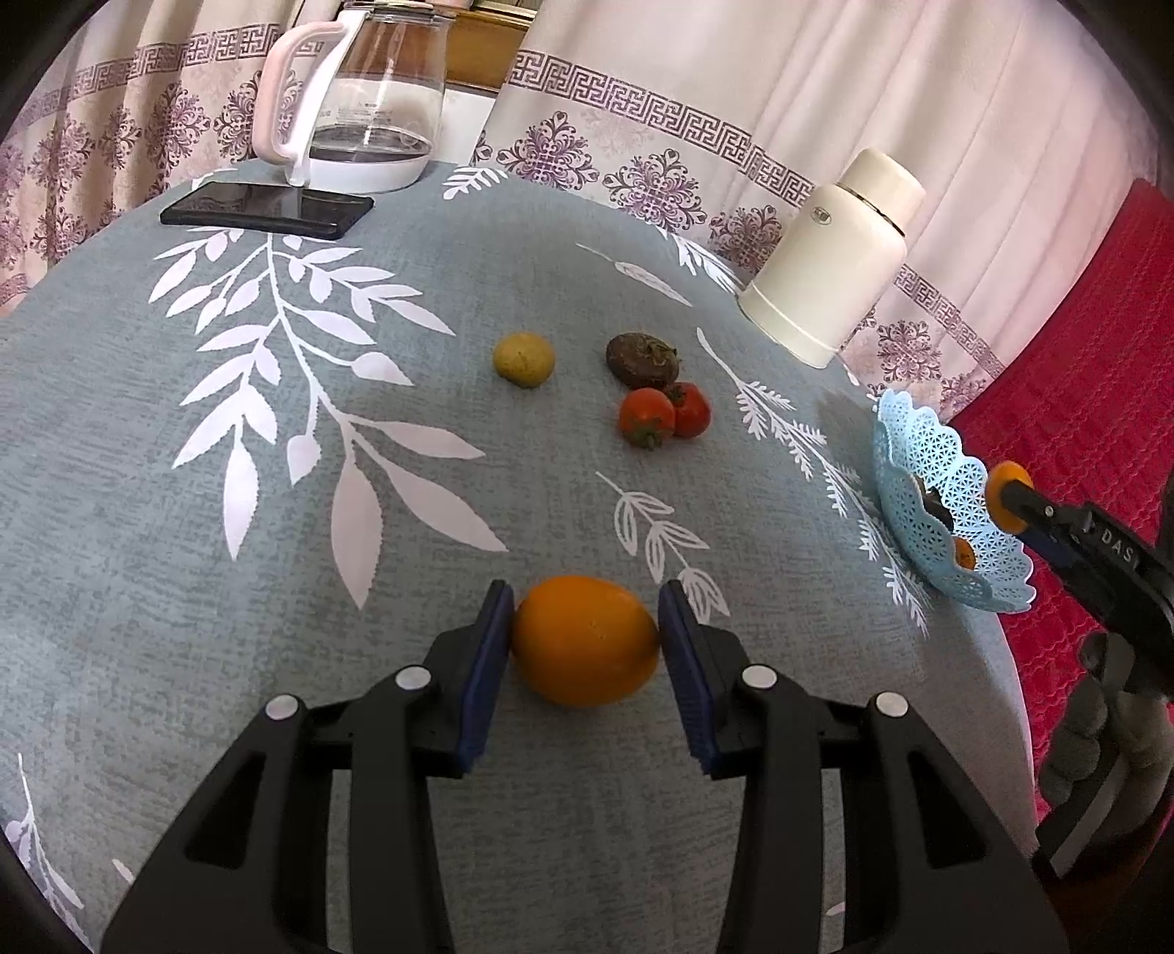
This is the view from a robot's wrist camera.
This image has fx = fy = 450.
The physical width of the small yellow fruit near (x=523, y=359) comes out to 2.8 cm.
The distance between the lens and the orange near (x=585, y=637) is 10.2 cm.
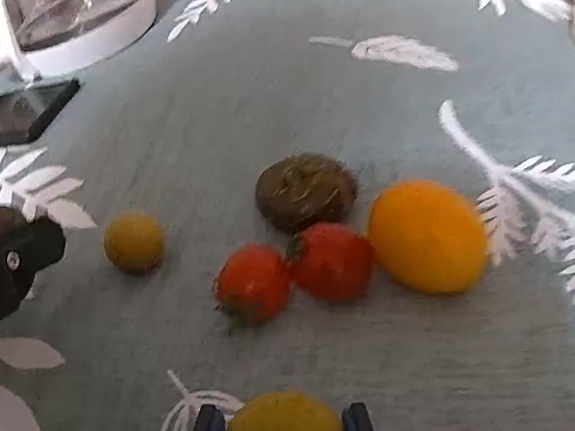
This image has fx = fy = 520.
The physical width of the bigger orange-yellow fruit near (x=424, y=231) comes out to 4.1 cm.
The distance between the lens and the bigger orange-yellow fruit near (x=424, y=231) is 16.9 cm.
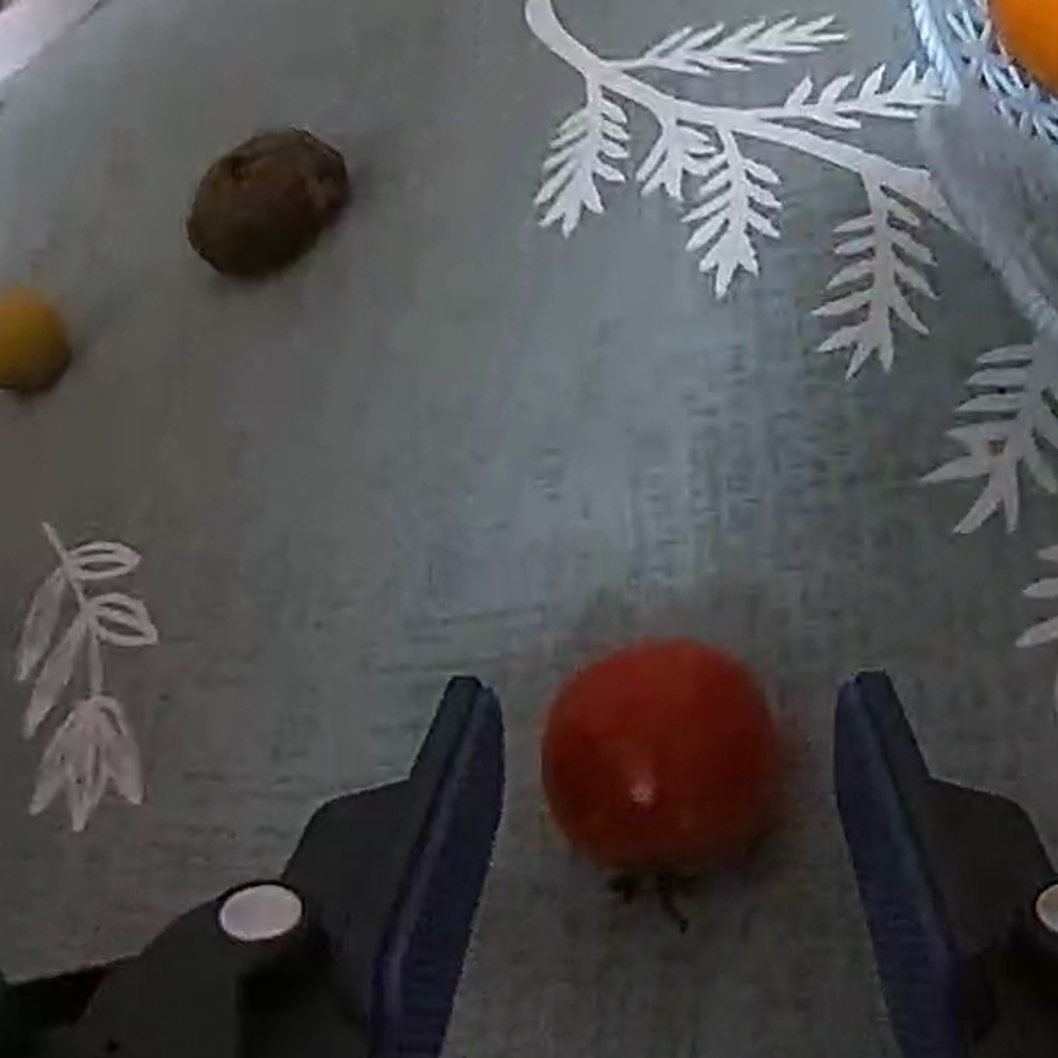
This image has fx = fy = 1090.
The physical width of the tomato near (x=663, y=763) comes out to 2.6 cm.
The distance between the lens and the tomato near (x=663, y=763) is 10.8 cm.
